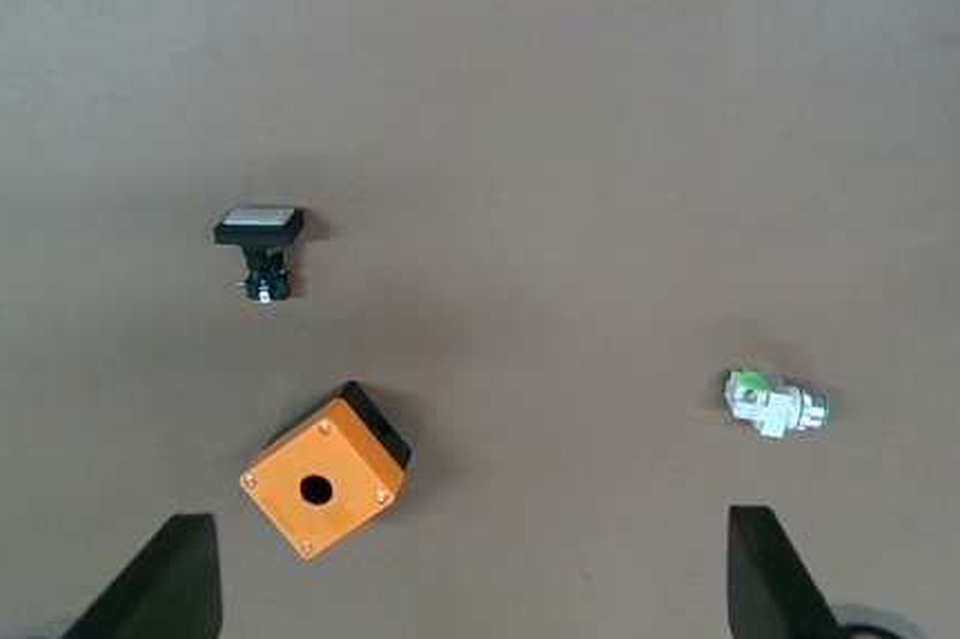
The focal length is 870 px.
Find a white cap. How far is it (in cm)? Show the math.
Position in the image: (263, 250)
Opposite edges: (254, 299), (261, 205)
Apparent size = sqrt((261 - 254)^2 + (299 - 205)^2) = 94 px
Real size: about 6.3 cm
Depth = focal length * real size / apparent size = 870 * 6.3 / 94 = 58.3 cm
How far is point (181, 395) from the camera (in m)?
0.614
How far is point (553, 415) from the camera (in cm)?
60.2
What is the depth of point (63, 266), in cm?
59.9
